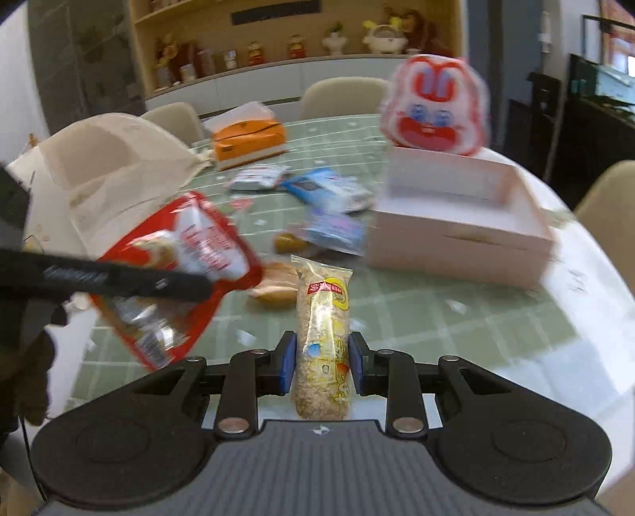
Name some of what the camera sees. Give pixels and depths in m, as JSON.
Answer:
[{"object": "long yellow cereal bar", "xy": [324, 337], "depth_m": 0.126}, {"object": "open pink box", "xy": [456, 222], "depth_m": 0.247}, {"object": "orange tissue box", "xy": [248, 139], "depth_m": 0.550}, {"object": "white packet", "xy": [258, 179], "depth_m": 0.468}, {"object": "cream cloth bag", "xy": [102, 170], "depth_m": 0.485}, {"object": "red-and-white rabbit bag", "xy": [433, 107], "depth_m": 0.455}]

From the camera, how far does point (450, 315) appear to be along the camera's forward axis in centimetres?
25.4

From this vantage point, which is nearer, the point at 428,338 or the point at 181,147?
the point at 428,338

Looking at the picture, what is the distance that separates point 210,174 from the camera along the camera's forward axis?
56.6 cm

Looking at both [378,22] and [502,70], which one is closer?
[378,22]

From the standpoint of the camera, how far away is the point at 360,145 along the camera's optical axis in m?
0.59

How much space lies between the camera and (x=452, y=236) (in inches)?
10.10

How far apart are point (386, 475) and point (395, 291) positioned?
0.818 ft

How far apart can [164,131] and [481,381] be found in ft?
2.27

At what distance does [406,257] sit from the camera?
288 millimetres

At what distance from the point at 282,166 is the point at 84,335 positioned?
446mm

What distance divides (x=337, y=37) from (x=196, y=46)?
0.78m

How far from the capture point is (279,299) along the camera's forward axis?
0.28 meters

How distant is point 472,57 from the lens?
208.3 cm

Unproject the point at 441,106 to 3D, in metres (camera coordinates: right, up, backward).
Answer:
(0.219, 0.293, -0.447)

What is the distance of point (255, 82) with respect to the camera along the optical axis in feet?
3.92

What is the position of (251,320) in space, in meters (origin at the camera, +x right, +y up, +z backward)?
(-0.066, -0.050, -0.274)
